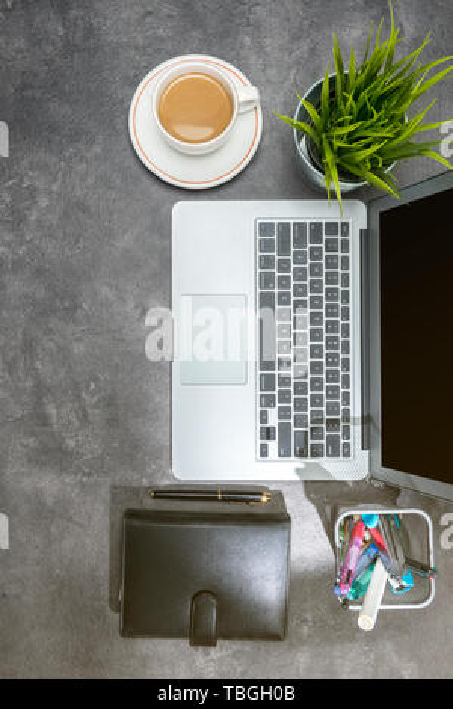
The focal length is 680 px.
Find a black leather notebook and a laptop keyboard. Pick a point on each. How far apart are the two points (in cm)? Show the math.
Black leather notebook: at (206, 570), depth ≈ 75.8 cm
Laptop keyboard: at (302, 340), depth ≈ 75.7 cm
Difference across the image ≈ 27.7 cm
Depth difference = 75.8 − 75.7 = 0.1 cm
Straight-line distance = √(difference across the image² + depth difference²) = √(27.7² + 0.1²) = 27.7 cm
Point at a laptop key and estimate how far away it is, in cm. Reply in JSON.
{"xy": [268, 332], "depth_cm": 76.0}
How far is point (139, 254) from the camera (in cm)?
78.0
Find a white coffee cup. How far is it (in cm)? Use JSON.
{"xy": [236, 95], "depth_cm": 70.4}
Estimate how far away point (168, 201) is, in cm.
77.3
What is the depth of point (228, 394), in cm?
76.2
